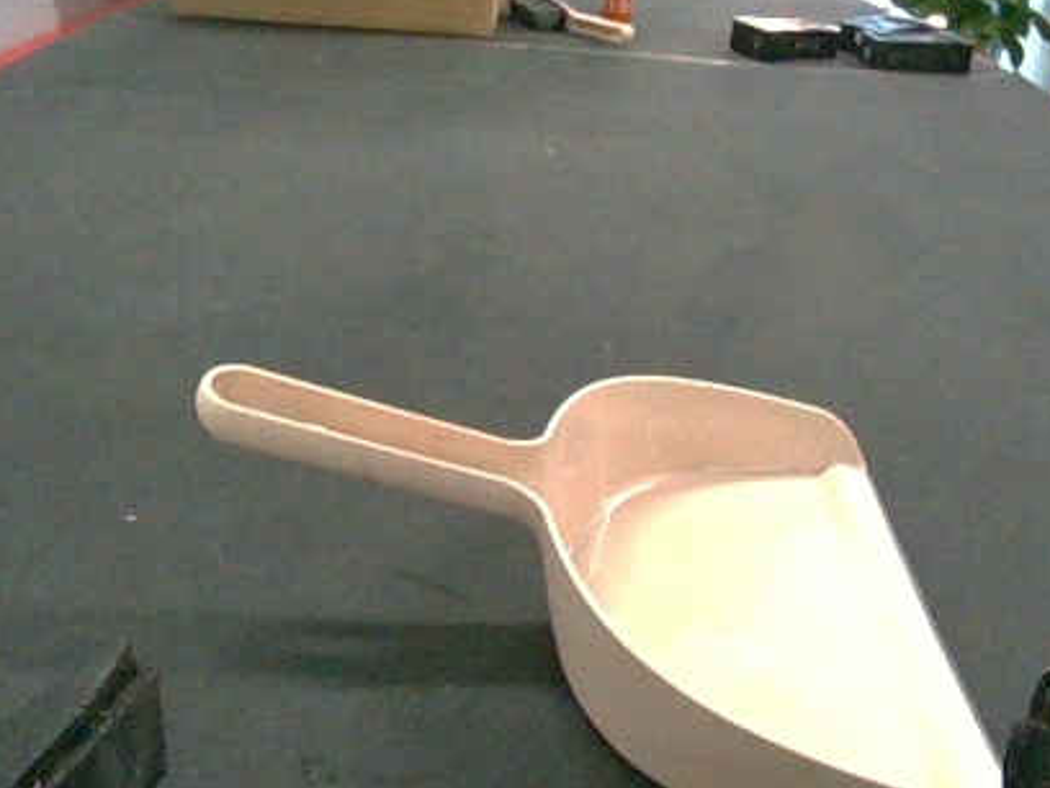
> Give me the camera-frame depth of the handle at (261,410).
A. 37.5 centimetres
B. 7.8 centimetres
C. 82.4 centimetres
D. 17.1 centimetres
A. 37.5 centimetres
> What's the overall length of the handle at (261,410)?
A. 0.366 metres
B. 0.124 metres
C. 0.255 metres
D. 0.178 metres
B. 0.124 metres
